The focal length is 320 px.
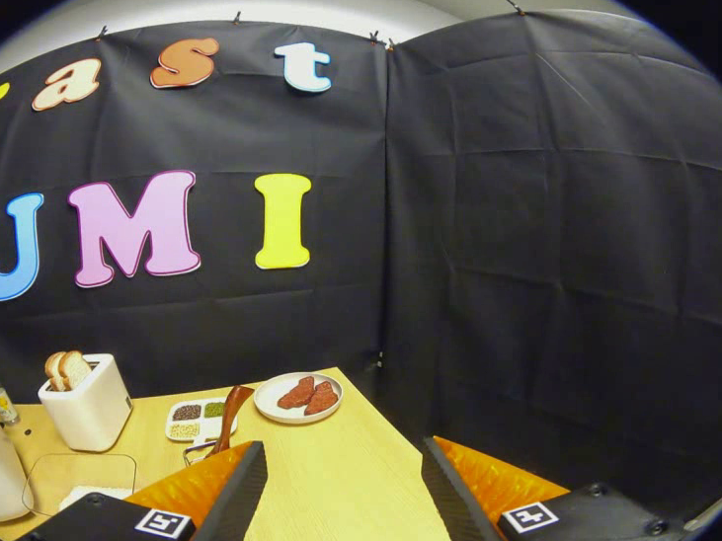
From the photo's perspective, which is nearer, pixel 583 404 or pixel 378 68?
pixel 583 404

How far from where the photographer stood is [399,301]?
3.427 ft

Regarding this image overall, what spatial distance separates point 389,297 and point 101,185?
0.983 metres

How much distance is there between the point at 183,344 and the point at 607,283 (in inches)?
42.28

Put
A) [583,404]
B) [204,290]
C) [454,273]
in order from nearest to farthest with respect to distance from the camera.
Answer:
[583,404], [204,290], [454,273]

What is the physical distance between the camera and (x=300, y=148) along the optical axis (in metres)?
0.892

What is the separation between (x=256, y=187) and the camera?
83.3 centimetres

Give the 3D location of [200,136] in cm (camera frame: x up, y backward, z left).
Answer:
(43.8, -73.0, 43.0)

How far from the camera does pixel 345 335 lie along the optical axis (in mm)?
1029

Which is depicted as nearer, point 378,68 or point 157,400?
point 157,400

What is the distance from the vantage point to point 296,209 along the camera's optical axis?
2.964ft

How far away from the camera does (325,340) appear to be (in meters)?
0.989

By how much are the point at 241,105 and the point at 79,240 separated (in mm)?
626

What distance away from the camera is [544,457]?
60.2 centimetres

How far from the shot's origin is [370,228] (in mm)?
1045

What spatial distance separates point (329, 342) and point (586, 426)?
0.823m

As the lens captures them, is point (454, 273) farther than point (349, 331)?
No

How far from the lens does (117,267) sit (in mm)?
643

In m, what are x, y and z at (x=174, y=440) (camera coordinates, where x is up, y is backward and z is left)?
(-0.366, -0.451, 0.361)

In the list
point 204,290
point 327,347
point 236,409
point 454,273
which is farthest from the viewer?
point 327,347

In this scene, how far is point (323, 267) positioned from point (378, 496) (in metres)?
0.738

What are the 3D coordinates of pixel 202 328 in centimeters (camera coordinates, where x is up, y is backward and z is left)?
(-17.2, -77.9, 43.3)

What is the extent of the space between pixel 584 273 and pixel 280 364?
884 mm
